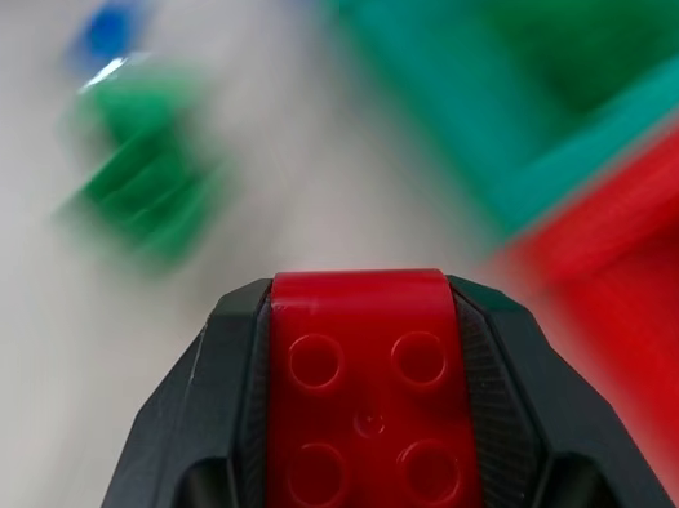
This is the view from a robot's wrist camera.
The red block at pixel (368, 426) has a depth from the camera of 7.8 cm.
In camera coordinates, the point at (608, 299) has a depth of 14.1 cm.
A string stretched from the point at (415, 426) to the red block at pixel (368, 426) would measure 0.7 cm.
Relative to the camera, the point at (426, 285) sits at a depth of 9.1 cm.
